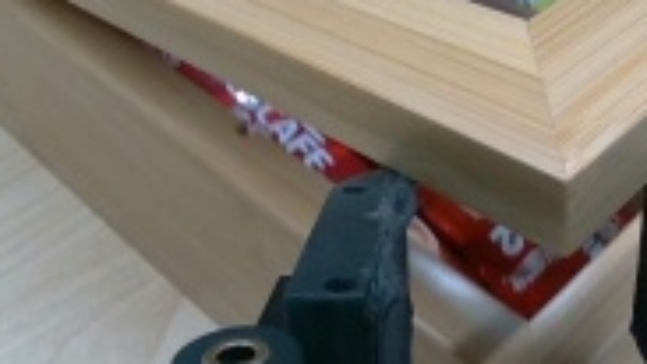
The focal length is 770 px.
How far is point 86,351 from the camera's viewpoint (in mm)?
211

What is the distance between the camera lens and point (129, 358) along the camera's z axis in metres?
0.208

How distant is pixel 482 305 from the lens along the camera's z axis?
0.118m

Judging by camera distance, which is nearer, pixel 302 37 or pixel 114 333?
pixel 302 37

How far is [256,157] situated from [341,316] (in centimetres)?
7.3

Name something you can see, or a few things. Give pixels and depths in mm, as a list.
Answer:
- lid (305,22): 116 mm

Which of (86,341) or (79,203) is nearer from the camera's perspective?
(86,341)

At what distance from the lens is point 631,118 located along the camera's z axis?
0.296 ft

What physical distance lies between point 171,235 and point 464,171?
11.4 centimetres

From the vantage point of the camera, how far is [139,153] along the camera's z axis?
0.182 meters

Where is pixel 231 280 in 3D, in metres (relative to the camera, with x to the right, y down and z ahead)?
(-0.020, 0.023, 0.179)

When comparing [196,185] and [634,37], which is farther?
[196,185]

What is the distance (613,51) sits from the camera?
3.92 inches

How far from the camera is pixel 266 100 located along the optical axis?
125 mm

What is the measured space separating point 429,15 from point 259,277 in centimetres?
7.2

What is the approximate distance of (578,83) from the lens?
0.315 ft

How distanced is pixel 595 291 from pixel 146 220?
0.130 metres

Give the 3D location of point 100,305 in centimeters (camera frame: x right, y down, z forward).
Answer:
(-5.9, 3.4, 22.2)
